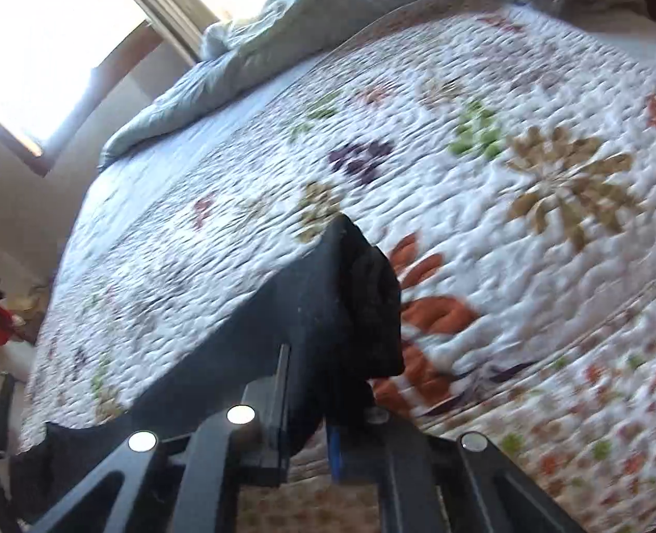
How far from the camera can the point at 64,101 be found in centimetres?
138.4

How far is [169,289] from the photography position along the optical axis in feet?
1.329

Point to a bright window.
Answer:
(31, 40)

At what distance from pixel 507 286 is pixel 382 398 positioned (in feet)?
0.376

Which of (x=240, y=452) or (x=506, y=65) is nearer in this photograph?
(x=240, y=452)

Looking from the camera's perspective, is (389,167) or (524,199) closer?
(524,199)

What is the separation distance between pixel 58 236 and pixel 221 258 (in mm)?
2566

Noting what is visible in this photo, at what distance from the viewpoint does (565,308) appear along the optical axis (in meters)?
0.165

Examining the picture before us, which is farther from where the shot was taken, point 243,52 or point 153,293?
point 243,52

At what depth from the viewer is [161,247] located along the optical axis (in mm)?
510

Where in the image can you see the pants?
(302, 310)

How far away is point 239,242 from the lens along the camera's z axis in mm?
372

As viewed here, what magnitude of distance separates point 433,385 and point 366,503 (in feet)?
0.306

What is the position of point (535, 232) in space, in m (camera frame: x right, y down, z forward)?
(0.149, -0.025, 0.193)

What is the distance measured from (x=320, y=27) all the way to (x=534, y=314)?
73.3 centimetres

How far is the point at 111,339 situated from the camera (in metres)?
0.433

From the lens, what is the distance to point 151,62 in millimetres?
1433

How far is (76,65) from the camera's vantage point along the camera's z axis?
128.5cm

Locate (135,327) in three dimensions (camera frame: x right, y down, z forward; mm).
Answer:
(-284, 89, 406)
